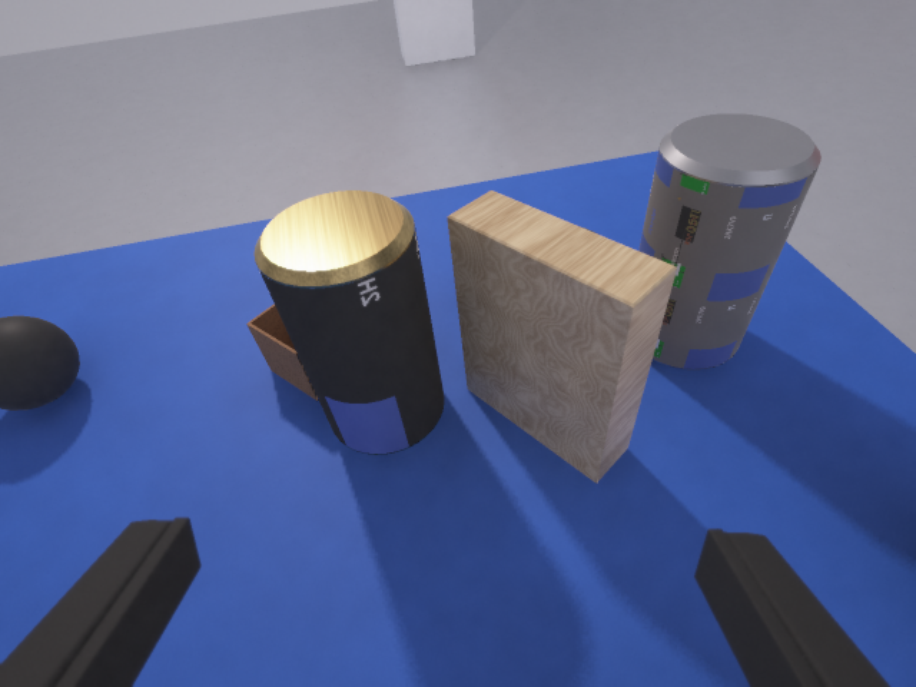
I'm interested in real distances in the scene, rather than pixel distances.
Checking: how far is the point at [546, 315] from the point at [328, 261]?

9 centimetres

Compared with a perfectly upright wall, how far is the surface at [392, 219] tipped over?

90 deg

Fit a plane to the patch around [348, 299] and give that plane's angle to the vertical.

0 deg

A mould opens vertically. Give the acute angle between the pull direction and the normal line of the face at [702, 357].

90 deg

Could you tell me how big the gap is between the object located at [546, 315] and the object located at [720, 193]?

6 centimetres

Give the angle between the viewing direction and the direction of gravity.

45 deg

